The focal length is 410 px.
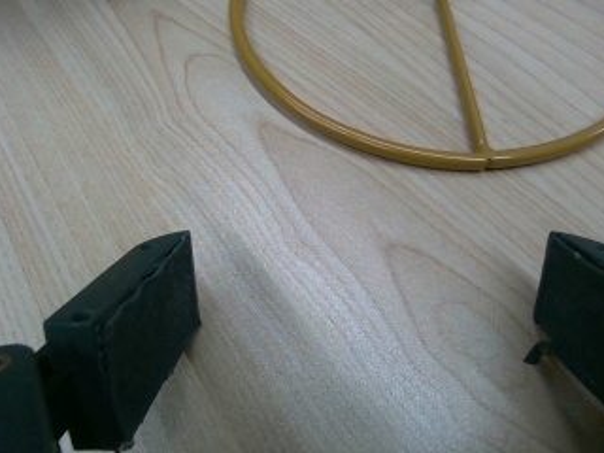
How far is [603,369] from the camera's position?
67mm

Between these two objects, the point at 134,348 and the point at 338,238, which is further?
the point at 338,238

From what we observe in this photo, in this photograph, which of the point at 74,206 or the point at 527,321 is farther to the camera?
the point at 74,206

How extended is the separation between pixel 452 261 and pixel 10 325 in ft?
0.369

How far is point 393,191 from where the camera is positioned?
117 mm

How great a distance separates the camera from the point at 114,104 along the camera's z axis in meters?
0.140

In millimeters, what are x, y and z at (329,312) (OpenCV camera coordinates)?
(7, 21, 102)

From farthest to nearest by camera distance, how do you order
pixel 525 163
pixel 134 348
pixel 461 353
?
pixel 525 163
pixel 461 353
pixel 134 348

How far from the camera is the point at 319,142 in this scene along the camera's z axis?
12.8cm

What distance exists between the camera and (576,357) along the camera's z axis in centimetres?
7.3

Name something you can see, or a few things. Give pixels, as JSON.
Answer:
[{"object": "ring", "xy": [446, 155]}]

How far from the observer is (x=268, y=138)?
0.425 feet

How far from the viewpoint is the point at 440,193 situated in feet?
0.381

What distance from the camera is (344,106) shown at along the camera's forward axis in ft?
0.440

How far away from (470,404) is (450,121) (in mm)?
84

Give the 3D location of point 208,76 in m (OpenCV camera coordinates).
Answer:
(-0.032, -0.052, 0.144)

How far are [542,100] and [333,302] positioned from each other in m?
0.098

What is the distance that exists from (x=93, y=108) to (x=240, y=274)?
0.080m
